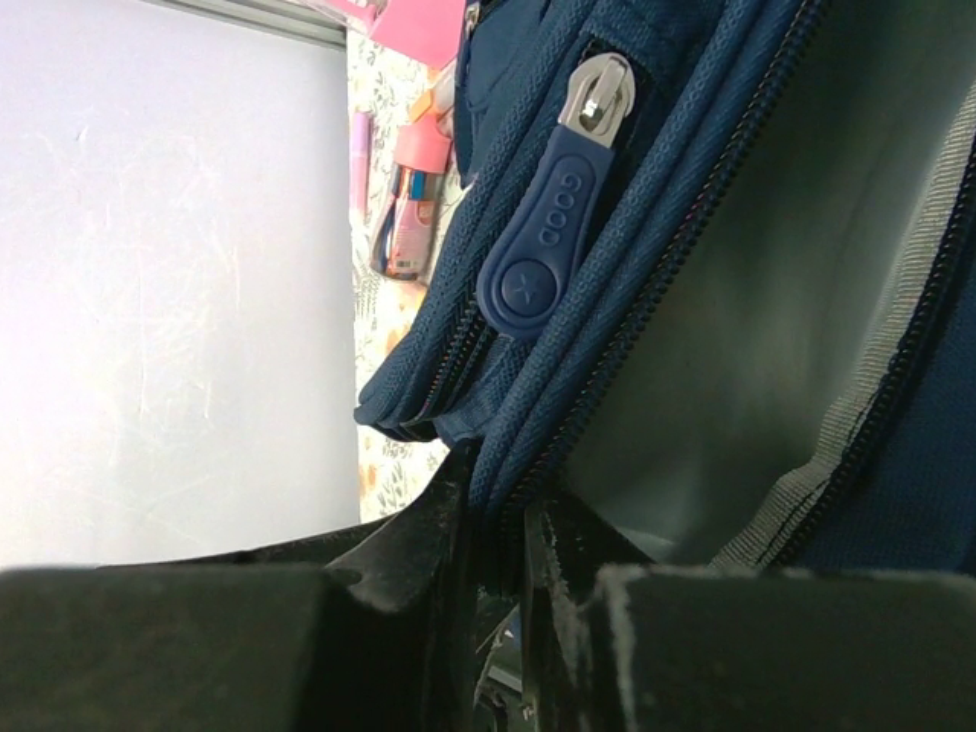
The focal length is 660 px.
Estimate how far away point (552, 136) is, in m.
0.116
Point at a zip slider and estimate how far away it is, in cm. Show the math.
Position in the image: (539, 250)
Edge pixels: (500, 332), (626, 61)
Apparent size = sqrt((626 - 500)**2 + (332 - 61)**2) = 299 px
True size ~ 5.2 cm
Distance = focal length * true size / apparent size = 660 * 5.2 / 299 = 11.5 cm
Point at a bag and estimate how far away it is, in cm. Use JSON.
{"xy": [778, 331], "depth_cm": 14.0}
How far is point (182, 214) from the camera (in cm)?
75.9
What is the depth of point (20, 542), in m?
0.641
